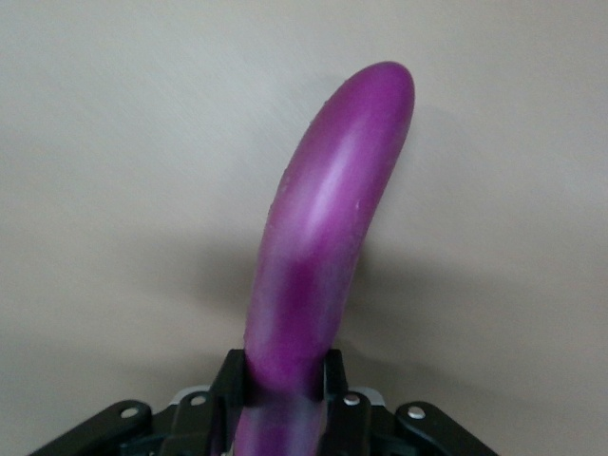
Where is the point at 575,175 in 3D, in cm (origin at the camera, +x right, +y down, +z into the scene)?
(13.1, -2.8, 17.8)

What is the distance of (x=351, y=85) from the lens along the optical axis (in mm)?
120

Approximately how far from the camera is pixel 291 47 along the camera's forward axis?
169mm

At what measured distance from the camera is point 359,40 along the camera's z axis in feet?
0.557

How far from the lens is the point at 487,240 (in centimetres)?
17.9

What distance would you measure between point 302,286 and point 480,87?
13.0 cm

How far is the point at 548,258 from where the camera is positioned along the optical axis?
18.1 cm

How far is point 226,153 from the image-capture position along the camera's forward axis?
0.174 meters

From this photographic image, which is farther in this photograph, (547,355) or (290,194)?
(547,355)

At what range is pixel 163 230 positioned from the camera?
0.177 m

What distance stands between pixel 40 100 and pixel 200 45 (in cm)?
7.9

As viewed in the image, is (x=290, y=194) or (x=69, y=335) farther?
(x=69, y=335)

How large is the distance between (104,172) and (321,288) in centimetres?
12.2

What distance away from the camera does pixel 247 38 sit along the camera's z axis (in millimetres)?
168

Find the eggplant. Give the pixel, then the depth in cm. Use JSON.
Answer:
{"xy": [323, 247], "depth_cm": 11.9}

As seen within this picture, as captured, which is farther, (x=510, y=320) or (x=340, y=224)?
(x=510, y=320)

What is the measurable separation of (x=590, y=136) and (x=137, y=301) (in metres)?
0.235

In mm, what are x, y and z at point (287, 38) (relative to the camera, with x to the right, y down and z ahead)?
(-9, -89, 169)
